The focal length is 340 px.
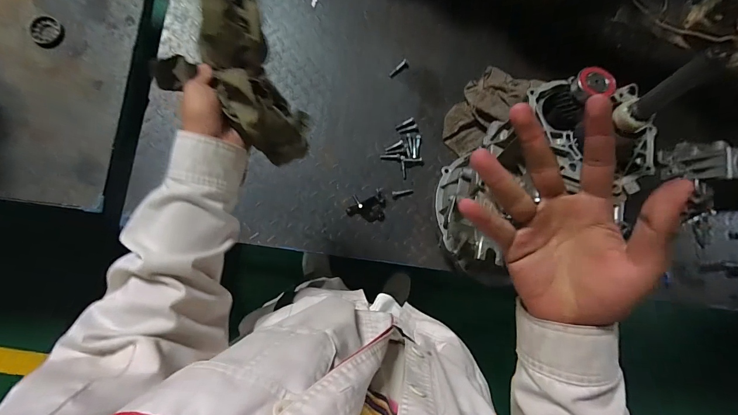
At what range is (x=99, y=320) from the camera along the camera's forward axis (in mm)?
338

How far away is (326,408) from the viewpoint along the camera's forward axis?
0.764ft

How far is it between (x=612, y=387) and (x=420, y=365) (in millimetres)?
184

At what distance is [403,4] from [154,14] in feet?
2.014

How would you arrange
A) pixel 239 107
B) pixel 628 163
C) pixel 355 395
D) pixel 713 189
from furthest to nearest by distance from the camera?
pixel 713 189
pixel 628 163
pixel 239 107
pixel 355 395

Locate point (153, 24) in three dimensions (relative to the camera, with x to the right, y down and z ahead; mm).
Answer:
(-514, -437, 822)

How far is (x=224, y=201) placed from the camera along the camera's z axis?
37.9 centimetres

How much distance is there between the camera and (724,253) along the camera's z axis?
92.1 centimetres

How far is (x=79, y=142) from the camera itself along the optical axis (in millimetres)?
752

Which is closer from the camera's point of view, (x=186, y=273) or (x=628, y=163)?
(x=186, y=273)

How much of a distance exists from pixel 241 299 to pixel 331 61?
34.63 inches

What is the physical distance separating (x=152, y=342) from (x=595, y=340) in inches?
15.09

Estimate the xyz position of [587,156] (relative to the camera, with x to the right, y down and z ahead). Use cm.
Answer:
(16.3, -3.8, 25.7)

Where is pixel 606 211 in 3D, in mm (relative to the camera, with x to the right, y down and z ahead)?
(181, 3, 264)

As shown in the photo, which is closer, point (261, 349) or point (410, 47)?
point (261, 349)

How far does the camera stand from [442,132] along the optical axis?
0.872 m

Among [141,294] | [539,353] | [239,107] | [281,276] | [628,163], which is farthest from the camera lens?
[281,276]

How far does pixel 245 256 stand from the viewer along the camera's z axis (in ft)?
4.041

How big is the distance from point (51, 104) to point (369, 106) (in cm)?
67.4

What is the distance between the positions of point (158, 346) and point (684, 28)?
116.3cm

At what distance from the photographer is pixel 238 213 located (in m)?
0.761

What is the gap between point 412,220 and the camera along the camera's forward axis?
2.751 ft
